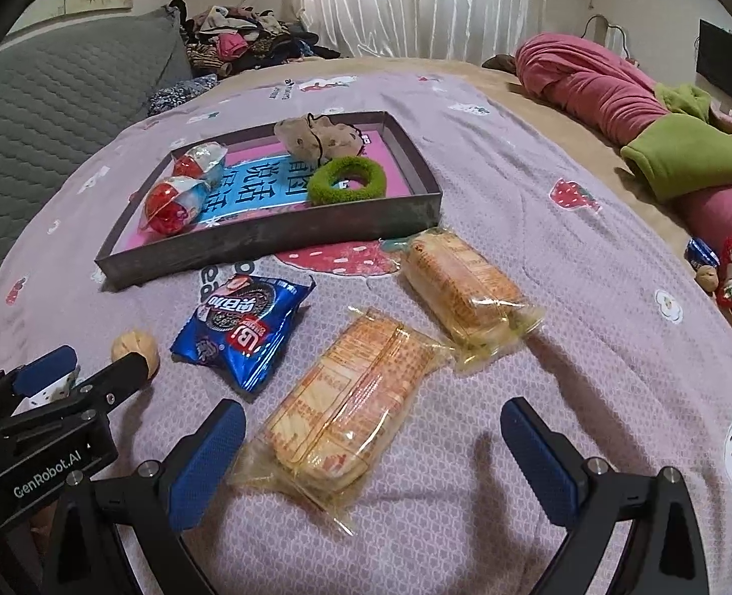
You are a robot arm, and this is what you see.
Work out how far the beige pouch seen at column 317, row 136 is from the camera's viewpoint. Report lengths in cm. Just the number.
26

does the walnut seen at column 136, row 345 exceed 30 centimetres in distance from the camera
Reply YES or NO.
NO

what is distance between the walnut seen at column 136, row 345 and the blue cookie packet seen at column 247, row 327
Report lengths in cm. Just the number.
8

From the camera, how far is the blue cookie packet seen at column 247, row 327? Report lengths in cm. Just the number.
15

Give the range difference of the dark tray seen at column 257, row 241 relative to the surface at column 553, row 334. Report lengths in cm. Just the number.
6

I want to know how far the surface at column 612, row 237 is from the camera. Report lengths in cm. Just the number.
22

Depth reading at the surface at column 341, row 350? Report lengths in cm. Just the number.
13

